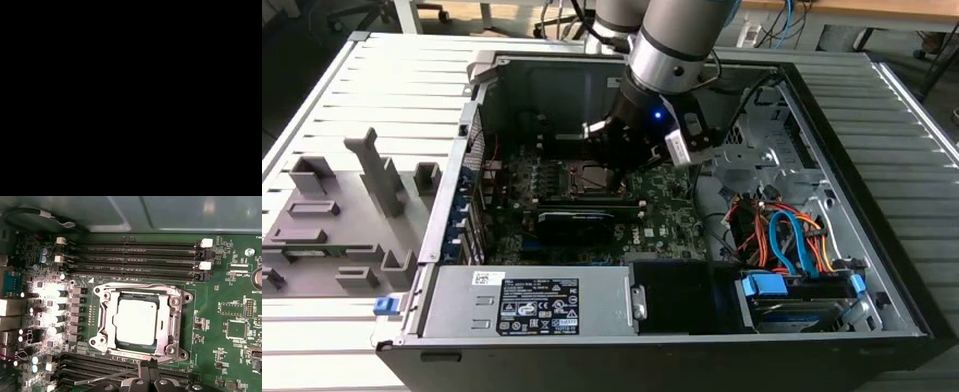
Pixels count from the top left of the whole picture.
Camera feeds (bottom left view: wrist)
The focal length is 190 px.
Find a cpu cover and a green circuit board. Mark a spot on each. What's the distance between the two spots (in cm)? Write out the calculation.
Cpu cover: pixel (173, 319), depth ~ 17.9 cm
Green circuit board: pixel (230, 290), depth ~ 17.4 cm
Gap in the image plane ~ 5.9 cm
Depth gap = 17.9 - 17.4 = 0.5 cm
Total distance = sqrt(gap in the image plane**2 + depth gap**2) = sqrt(5.9**2 + 0.5**2) = 5.9 cm
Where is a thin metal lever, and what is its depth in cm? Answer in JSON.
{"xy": [107, 376], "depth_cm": 18.9}
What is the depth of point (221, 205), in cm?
13.0
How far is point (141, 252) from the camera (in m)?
0.193
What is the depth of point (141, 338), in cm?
18.3
